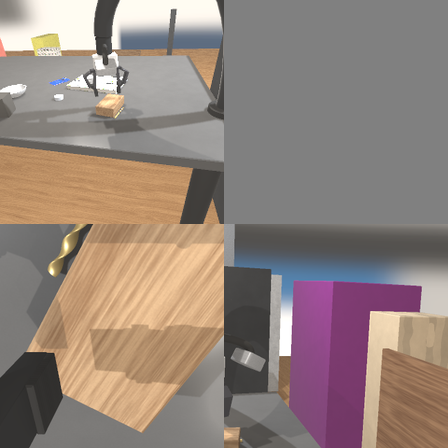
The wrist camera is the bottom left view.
The distance between the camera and the block at (153,292) comes out to 4.7 in.
The distance between the camera and the point at (72,393) comes out to 5.8 in.
The distance between the camera and the point at (57,444) comes out to 8.2 in.
The distance between the camera and the point at (78,419) comes out to 7.7 in.
